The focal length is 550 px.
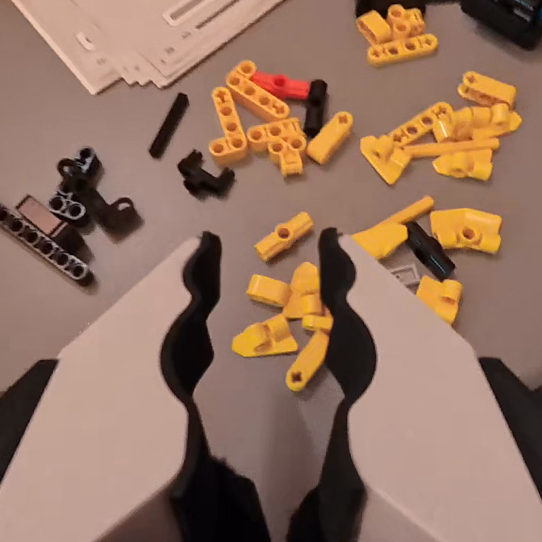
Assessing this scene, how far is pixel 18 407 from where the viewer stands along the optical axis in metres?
0.084

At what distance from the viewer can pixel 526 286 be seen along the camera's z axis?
0.688 feet

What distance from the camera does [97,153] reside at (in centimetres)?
23.4

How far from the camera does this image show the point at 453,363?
0.305 ft

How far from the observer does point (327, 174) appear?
0.751ft

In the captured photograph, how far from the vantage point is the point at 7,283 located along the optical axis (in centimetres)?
21.4

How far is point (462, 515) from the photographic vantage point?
0.220ft
